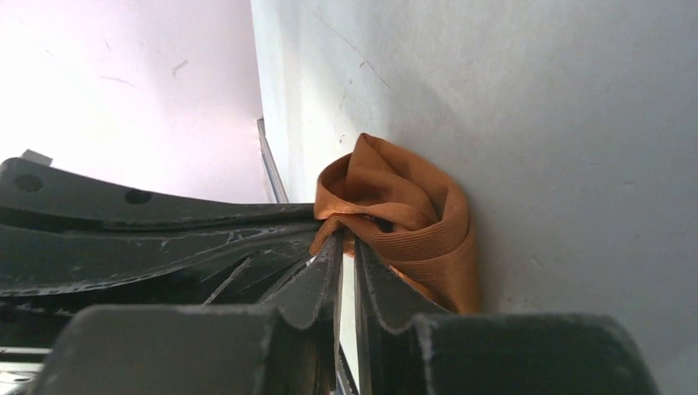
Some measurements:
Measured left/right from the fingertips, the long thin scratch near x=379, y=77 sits 14mm to the right.
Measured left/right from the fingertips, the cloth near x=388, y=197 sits 16mm to the right.
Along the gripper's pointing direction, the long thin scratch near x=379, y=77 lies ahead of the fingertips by 59mm.
